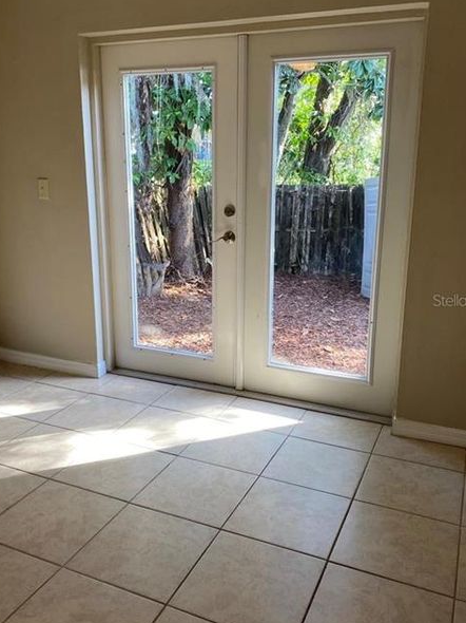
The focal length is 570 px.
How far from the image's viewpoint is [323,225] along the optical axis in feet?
9.37

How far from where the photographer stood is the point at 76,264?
3291mm

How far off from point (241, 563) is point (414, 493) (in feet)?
2.64

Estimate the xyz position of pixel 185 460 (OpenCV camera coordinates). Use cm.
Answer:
(-21, 65, 253)

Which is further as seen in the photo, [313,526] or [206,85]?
[206,85]

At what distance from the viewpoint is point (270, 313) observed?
3.06 meters

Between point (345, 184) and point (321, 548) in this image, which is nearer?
point (321, 548)

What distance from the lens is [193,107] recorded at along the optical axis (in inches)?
116

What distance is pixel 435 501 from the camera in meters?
2.28

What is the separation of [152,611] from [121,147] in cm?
231

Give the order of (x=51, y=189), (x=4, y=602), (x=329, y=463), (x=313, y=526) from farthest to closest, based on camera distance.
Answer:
(x=51, y=189) → (x=329, y=463) → (x=313, y=526) → (x=4, y=602)

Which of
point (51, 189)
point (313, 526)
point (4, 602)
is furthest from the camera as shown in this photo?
point (51, 189)

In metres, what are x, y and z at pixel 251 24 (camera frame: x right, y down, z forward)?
(0.09, -1.35, 2.67)

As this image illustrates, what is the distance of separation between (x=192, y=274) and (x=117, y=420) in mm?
893

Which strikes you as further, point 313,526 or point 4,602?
point 313,526

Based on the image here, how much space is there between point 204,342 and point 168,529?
4.41 ft

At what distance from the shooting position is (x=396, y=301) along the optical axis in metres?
2.78

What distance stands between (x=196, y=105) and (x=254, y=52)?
39cm

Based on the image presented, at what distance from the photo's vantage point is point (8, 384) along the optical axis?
10.9 feet

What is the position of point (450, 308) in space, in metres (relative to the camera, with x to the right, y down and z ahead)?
(0.96, -0.01, 2.55)

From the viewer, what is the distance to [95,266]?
3.28 meters

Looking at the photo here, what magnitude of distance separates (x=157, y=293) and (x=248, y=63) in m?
1.33

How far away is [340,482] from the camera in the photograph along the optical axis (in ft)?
7.86
